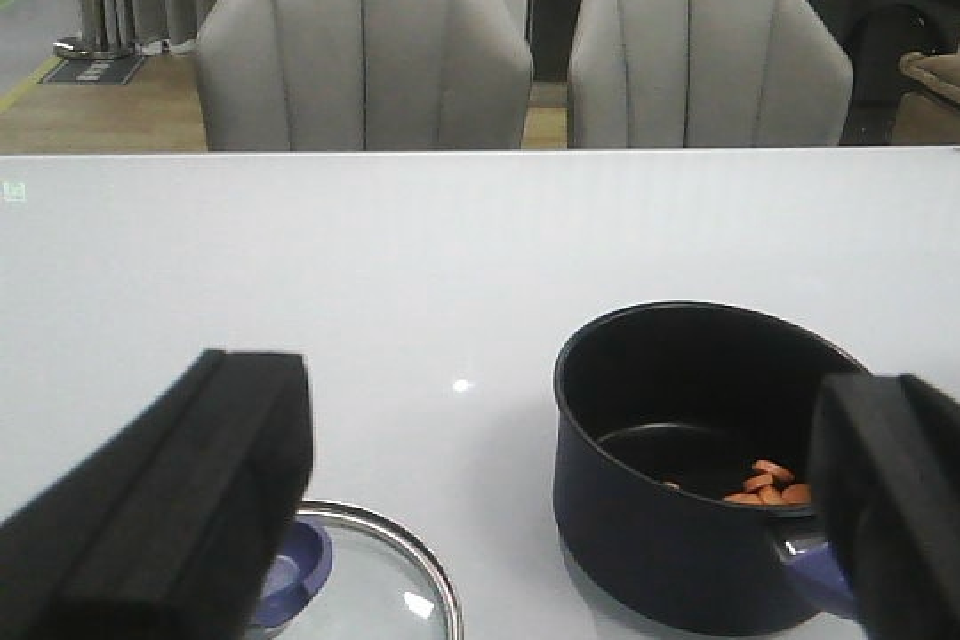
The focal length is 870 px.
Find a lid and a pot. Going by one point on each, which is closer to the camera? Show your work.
Lid: at (381, 621), depth ≈ 40.1 cm
Pot: at (678, 390), depth ≈ 52.7 cm
Compare the depths: 40.1 < 52.7
Answer: lid
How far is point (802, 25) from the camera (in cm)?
140.0
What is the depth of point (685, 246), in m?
0.792
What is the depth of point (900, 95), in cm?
195.7
